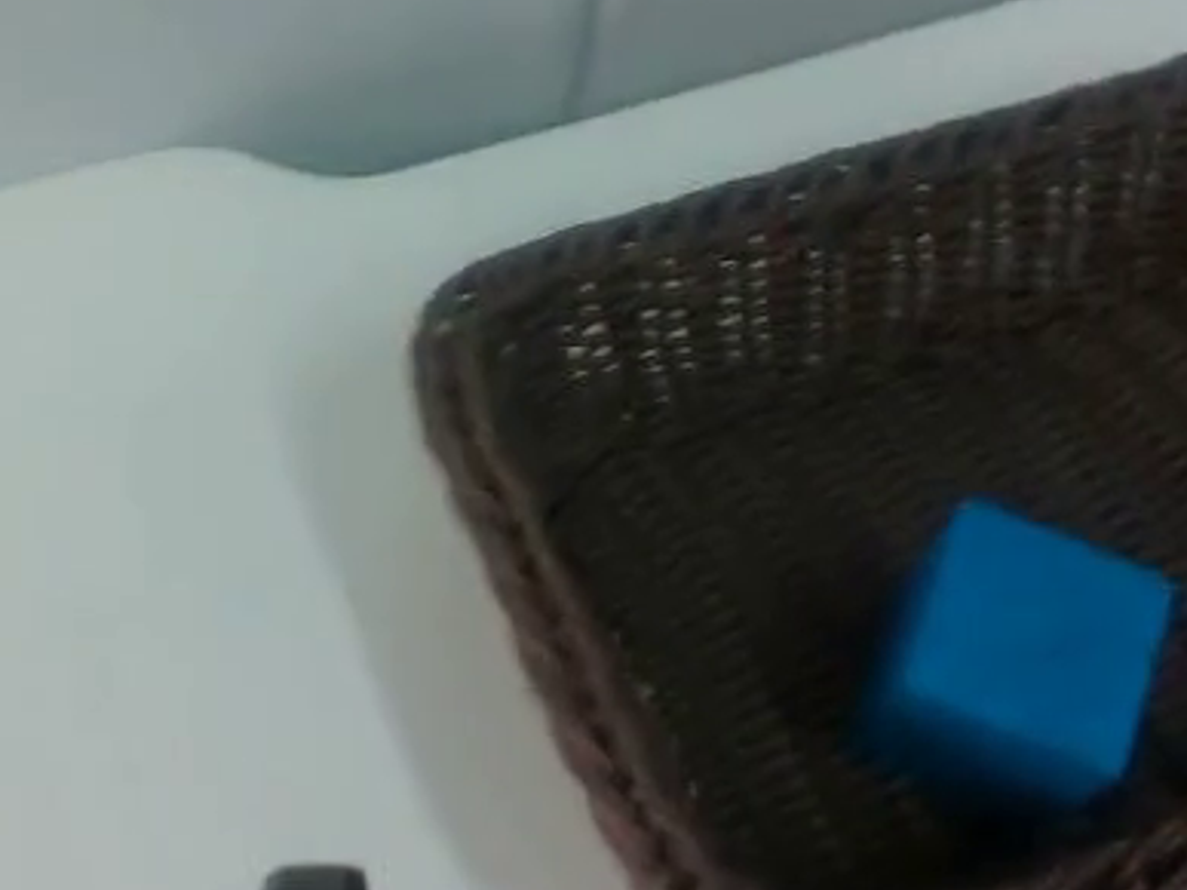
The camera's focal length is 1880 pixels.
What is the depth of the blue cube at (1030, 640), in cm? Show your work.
Actual span ≈ 5.8 cm
Opposite edges: (979, 780), (1069, 535)
Span in the image = √((1069 − 979)² + (780 − 535)²) = 261 px
Depth = focal length × actual span / span in the image = 1880 × 5.8 / 261 = 41.8 cm
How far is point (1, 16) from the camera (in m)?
0.480
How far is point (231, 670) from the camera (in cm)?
46.6
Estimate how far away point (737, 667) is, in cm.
45.8
